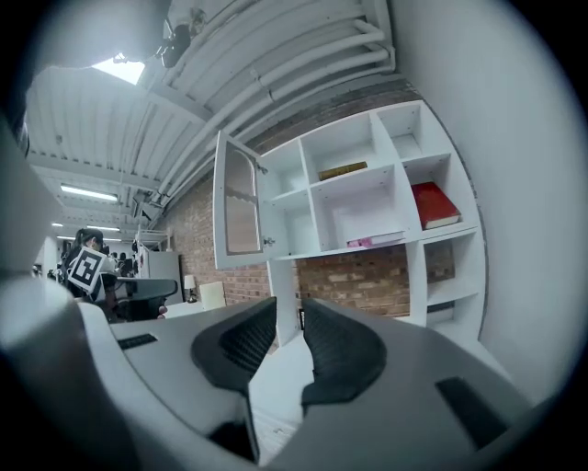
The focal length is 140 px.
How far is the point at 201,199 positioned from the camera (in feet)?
5.74

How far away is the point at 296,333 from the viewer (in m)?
0.79

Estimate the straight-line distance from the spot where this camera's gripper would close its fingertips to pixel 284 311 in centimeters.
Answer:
77.5

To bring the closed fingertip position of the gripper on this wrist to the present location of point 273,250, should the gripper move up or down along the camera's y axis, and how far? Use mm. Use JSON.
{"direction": "down", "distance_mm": 62}

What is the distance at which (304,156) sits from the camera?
0.68m

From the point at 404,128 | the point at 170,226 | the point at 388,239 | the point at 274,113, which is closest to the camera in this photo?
the point at 388,239

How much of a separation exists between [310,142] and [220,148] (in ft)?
1.64

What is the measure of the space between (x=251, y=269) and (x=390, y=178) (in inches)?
47.96

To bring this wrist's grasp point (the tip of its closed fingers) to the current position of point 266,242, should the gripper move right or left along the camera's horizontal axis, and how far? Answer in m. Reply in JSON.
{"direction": "left", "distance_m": 0.123}

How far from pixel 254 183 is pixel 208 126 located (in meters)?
1.01

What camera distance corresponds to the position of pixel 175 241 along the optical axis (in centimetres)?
221.0

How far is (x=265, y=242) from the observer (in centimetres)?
72.9

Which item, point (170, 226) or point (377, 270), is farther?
point (170, 226)

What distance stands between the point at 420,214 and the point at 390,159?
11.04 inches

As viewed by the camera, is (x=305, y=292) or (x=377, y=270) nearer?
(x=377, y=270)

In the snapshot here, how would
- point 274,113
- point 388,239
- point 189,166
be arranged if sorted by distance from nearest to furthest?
point 388,239 < point 274,113 < point 189,166

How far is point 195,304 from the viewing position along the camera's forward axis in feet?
4.98

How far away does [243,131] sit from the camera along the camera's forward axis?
1203 mm

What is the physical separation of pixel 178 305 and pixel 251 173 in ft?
6.39

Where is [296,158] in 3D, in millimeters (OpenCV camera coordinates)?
(35, -482, 878)

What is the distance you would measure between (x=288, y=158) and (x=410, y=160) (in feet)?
2.29

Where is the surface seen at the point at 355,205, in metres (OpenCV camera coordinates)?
(0.376, -0.144, 0.769)

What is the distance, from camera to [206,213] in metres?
1.65

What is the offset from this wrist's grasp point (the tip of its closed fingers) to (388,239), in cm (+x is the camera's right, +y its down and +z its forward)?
(36.3, -1.8, 34.4)

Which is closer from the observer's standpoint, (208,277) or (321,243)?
(321,243)

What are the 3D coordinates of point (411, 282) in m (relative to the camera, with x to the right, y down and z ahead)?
(0.607, 0.267, 0.550)

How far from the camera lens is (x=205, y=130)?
1.07 m
